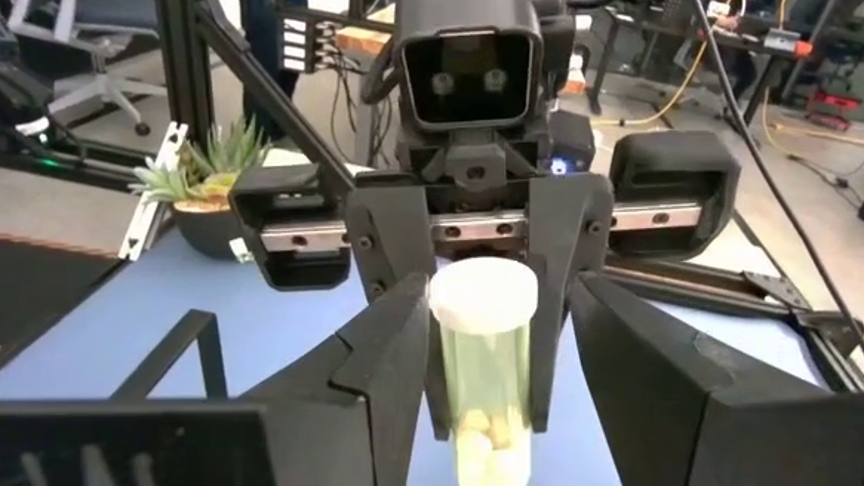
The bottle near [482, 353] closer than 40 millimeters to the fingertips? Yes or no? yes
